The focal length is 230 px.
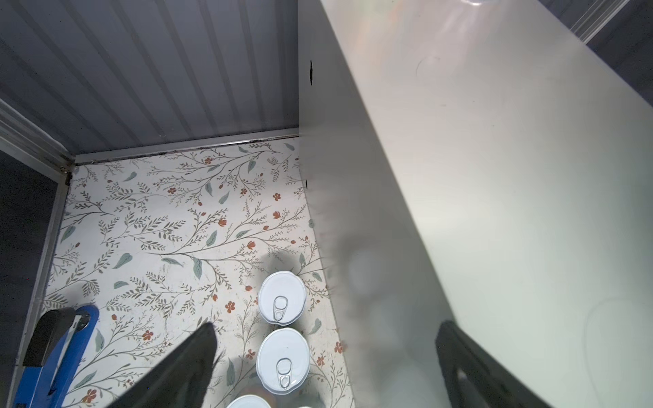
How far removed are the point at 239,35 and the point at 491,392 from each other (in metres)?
0.498

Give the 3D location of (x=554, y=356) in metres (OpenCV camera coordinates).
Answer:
(0.089, 0.055, 0.089)

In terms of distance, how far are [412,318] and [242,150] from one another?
19.87 inches

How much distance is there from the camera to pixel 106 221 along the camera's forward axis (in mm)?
434

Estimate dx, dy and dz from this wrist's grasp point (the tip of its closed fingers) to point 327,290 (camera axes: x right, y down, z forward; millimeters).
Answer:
(1, 98, 329)

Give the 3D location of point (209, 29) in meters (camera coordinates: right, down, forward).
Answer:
(-0.192, -0.267, 0.374)

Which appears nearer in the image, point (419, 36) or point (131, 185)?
point (419, 36)

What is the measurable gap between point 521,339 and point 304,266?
37.3cm

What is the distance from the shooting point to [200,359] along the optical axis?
0.082 metres

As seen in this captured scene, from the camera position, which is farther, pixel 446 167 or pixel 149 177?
pixel 149 177

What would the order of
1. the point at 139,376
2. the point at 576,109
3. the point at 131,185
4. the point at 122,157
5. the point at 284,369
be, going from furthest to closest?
the point at 122,157 > the point at 131,185 > the point at 139,376 > the point at 284,369 > the point at 576,109

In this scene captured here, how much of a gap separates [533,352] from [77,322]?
1.772 feet

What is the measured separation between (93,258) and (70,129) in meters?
0.255

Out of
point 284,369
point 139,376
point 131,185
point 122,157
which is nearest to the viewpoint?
point 284,369

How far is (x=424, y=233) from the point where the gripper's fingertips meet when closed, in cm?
6.0

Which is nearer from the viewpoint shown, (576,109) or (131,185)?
(576,109)

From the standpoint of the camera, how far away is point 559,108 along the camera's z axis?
15.2cm

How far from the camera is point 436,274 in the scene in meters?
0.098

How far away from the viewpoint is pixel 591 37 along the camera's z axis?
0.544 m

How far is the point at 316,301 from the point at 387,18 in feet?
1.268

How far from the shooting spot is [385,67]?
15.1cm

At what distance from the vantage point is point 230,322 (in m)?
0.387

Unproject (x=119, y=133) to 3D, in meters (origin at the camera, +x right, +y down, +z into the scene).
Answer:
(-0.445, -0.144, 0.492)

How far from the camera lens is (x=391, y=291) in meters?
0.146

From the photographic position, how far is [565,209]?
0.118 meters

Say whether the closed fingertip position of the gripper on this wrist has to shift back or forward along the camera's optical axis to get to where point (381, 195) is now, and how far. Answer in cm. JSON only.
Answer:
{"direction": "forward", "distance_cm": 4.0}

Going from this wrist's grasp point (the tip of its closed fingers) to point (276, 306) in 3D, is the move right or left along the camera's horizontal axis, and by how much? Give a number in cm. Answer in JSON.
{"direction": "left", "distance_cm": 7.6}
